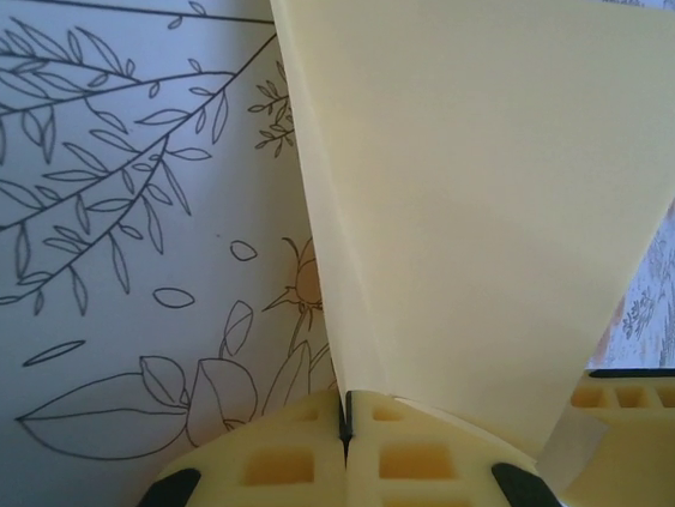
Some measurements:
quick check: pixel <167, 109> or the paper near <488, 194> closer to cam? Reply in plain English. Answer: Comparing pixel <167, 109> with the paper near <488, 194>, the nearer to the camera is pixel <167, 109>.
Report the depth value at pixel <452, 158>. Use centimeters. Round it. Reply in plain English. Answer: Measured from the camera, pixel <452, 158> is 11cm away.
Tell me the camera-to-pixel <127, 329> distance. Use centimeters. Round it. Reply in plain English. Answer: Looking through the camera, pixel <127, 329> is about 7cm away.
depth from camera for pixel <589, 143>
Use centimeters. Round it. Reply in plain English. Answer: Looking through the camera, pixel <589, 143> is about 11cm away.
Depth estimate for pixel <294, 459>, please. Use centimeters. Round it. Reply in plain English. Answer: Seen from the camera, pixel <294, 459> lies at a depth of 7cm.
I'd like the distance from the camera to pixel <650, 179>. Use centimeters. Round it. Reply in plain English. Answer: Measured from the camera, pixel <650, 179> is 11cm away.
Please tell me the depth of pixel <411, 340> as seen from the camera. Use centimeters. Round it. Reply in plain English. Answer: The distance between the lens and pixel <411, 340> is 11cm.
